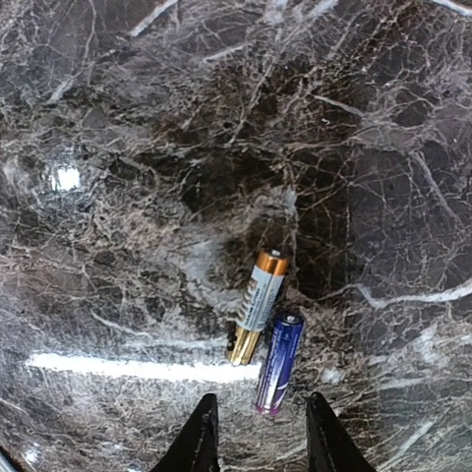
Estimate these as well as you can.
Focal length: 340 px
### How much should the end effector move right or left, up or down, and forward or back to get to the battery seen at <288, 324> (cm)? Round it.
right: 1 centimeter / up: 1 centimeter / forward: 3 centimeters

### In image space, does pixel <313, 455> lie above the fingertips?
no

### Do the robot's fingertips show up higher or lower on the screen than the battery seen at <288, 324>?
lower

